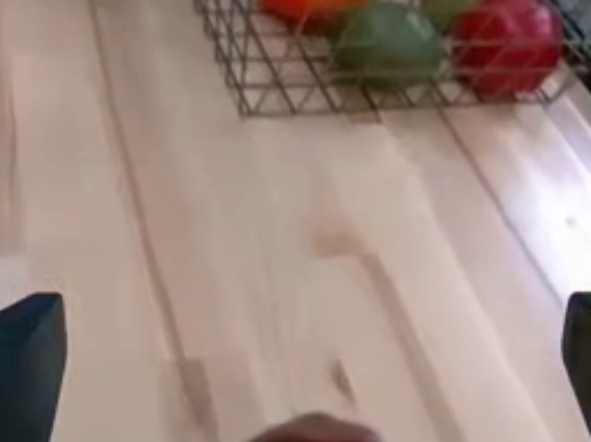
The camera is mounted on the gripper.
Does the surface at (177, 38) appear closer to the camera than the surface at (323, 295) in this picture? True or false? False
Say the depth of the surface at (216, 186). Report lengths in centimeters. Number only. 40.3
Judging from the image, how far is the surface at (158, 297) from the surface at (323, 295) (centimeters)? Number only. 8.1
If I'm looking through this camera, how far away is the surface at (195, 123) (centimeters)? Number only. 43.0
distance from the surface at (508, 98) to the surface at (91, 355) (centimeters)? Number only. 34.3
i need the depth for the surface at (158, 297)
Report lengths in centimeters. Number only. 34.8
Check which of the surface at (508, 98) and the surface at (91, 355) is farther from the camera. surface at (508, 98)
